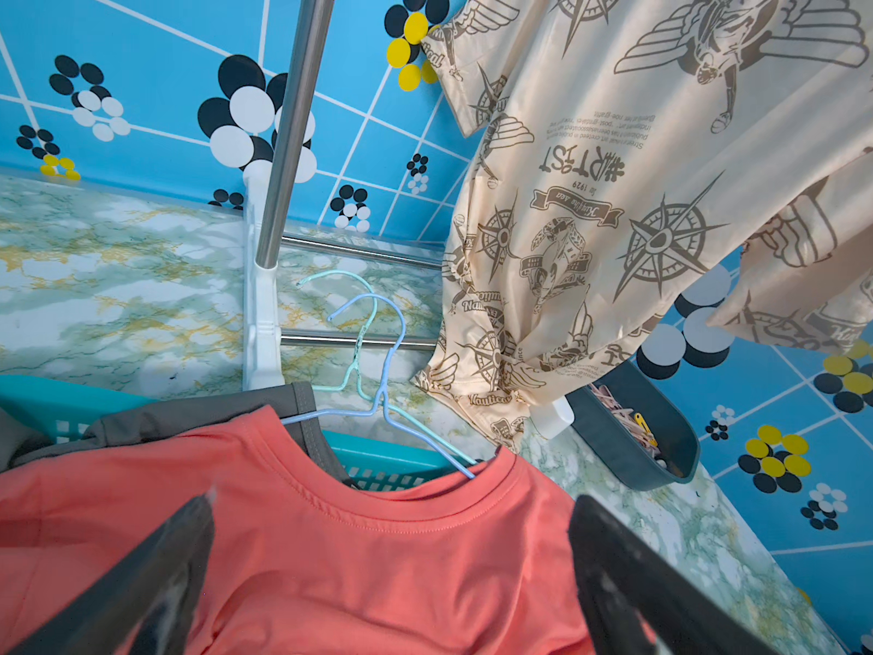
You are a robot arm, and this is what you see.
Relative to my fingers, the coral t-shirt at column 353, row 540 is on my left.
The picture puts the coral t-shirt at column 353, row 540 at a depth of 9 inches.
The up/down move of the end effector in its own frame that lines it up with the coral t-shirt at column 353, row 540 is 5 inches down.
